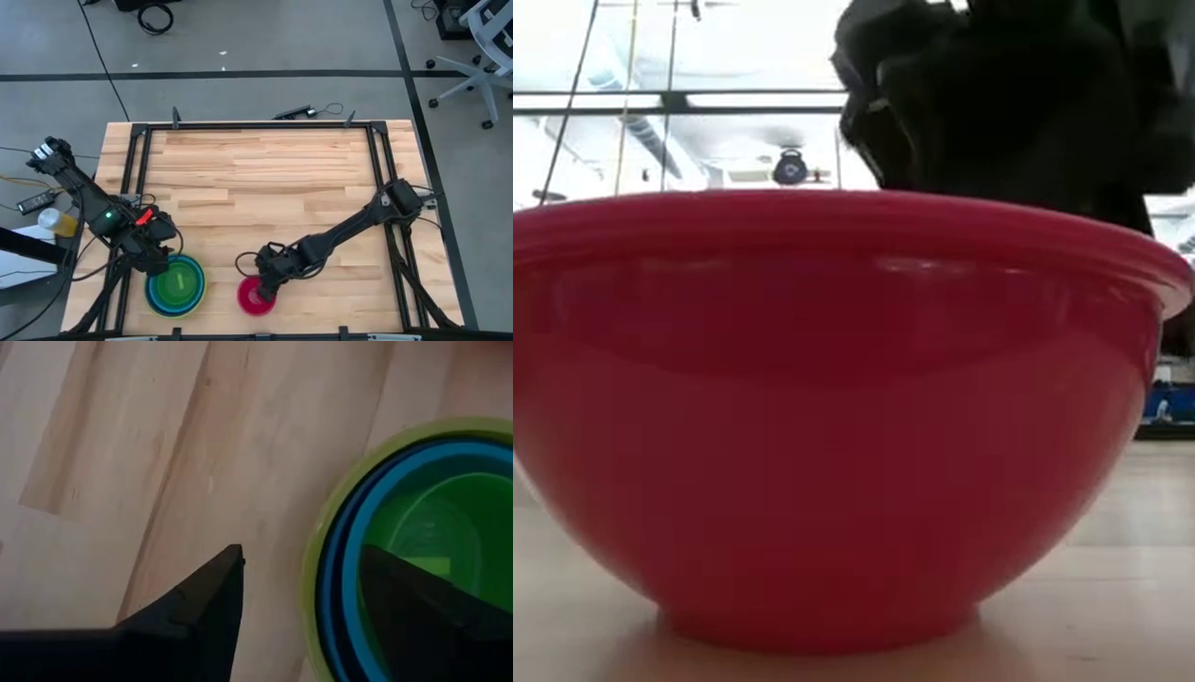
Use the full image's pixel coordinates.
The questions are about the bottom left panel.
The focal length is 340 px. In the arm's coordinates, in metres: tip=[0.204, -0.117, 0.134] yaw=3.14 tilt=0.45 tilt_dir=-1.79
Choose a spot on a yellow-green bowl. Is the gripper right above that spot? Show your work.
Yellow-green bowl: pixel (317, 558)
Spot straight below the gripper: (270, 543)
Offset right in the image ≈ 0.019 m
Offset up in the image ≈ -0.006 m
Image right, in the arm's axes = (cos(yaw), sin(yaw)) = (cos(3.14), sin(3.14)) = (-1.000, 0.002)
Image up, in the arm's axes = (-sin(yaw), cos(yaw)) = (-0.002, -1.000)
Move = offset right × image right + offset up × image up = 0.019 × (-1.000, 0.002) + (-0.006) × (-0.002, -1.000) = (-0.019, 0.006) m
Target = tip + move = (0.204, -0.117) + (-0.019, 0.006) = (0.185, -0.111) m
Distance to move = √((-0.019)² + 0.006²) = 0.01992 m
Lined up (within 0.02 m)? 0.01992 < 0.02, so yes
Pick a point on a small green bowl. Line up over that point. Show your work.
Small green bowl: pixel (475, 534)
Spot straight below the gripper: (270, 543)
Offset right in the image ≈ 0.133 m
Offset up in the image ≈ 0.006 m
Image right, in the arm's axes = (cos(yaw), sin(yaw)) = (cos(3.14), sin(3.14)) = (-1.000, 0.002)
Image up, in the arm's axes = (-sin(yaw), cos(yaw)) = (-0.002, -1.000)
Move = offset right × image right + offset up × image up = 0.133 × (-1.000, 0.002) + 0.006 × (-0.002, -1.000) = (-0.133, -0.006) m
Target = tip + move = (0.204, -0.117) + (-0.133, -0.006) = (0.071, -0.123) m
Distance to move = √((-0.133)² + (-0.006)²) = 0.133 m
Lined up before moving (within 0.02 m)? 0.133 ≥ 0.02, so no
